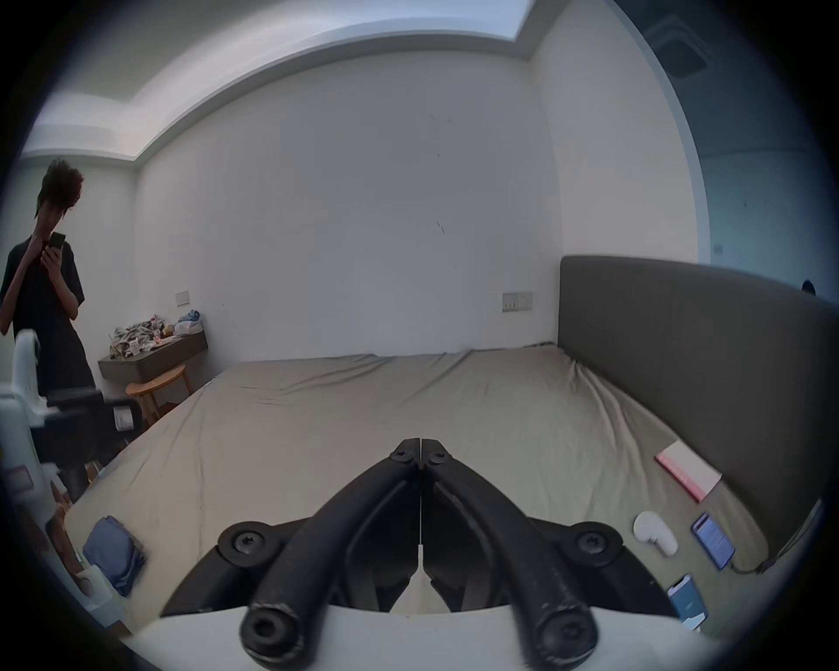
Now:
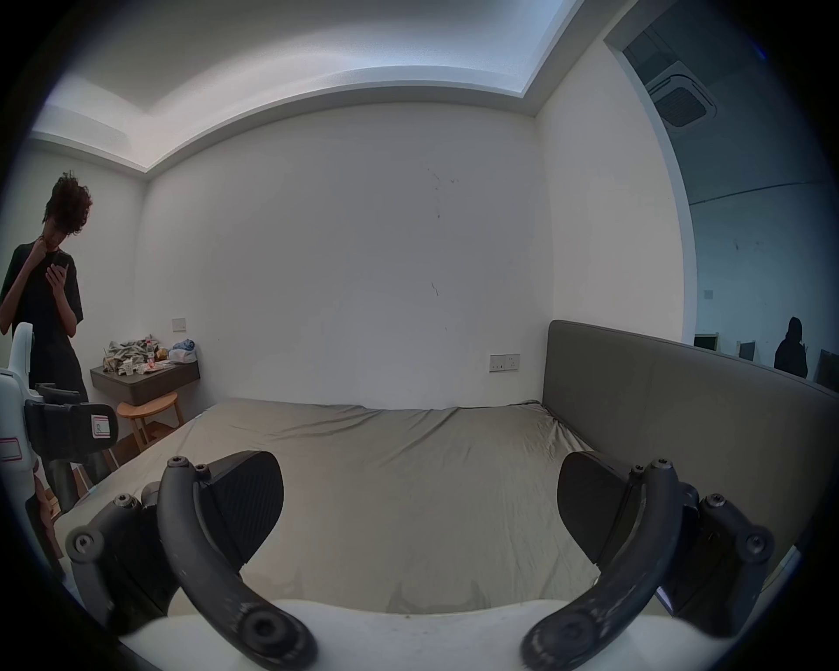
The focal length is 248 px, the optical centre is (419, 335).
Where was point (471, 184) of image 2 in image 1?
[469, 124]
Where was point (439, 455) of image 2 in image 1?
[457, 393]
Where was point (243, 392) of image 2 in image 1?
[251, 355]
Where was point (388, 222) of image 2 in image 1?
[388, 165]
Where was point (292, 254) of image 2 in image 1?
[291, 208]
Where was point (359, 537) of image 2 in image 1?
hidden
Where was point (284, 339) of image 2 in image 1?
[289, 293]
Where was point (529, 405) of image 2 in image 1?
[545, 346]
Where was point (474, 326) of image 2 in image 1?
[483, 264]
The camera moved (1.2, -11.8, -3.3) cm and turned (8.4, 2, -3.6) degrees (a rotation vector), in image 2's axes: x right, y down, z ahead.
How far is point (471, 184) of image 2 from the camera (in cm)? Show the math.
In image 1: (469, 124)
Lens distortion: too large to triangulate
Depth by eye ≈ 118.9 cm
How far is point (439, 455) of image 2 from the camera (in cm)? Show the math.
In image 1: (457, 393)
Lens distortion: too large to triangulate
Depth by eye ≈ 91.8 cm
